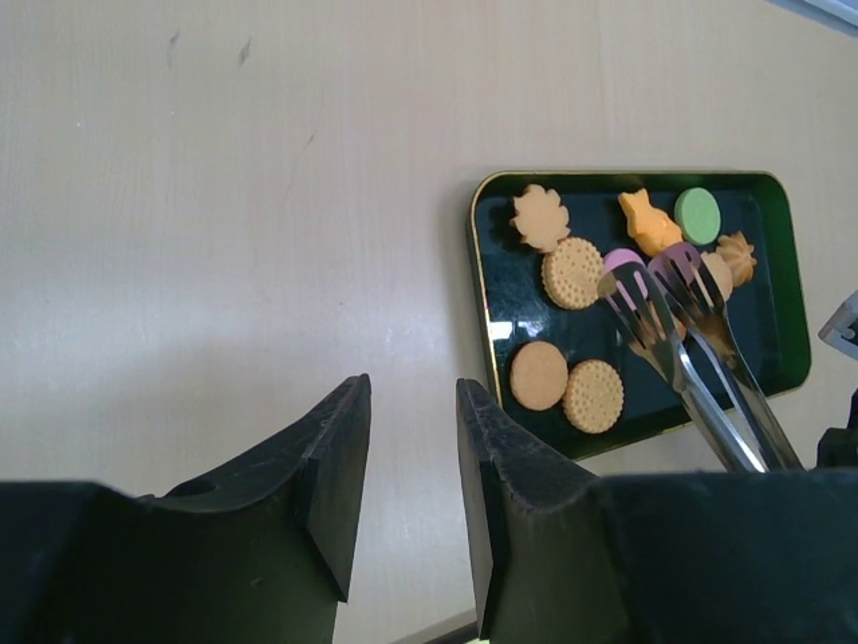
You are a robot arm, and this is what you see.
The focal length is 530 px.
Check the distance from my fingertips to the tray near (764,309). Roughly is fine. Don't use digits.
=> thirty-eight centimetres
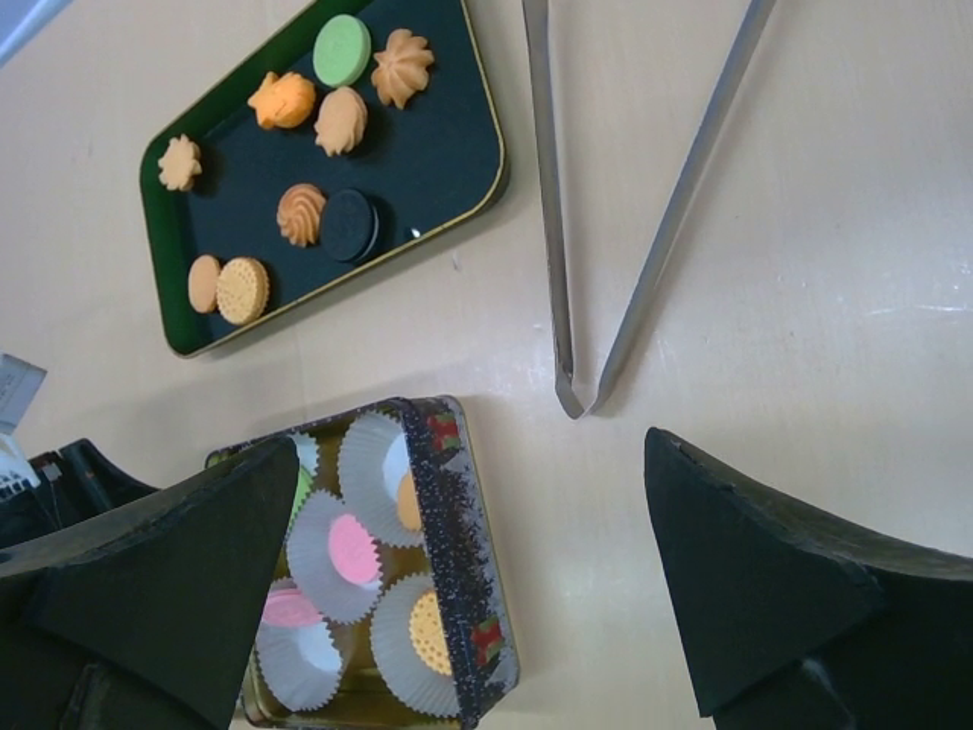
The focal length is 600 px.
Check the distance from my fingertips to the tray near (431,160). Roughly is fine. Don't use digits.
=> twenty-five centimetres
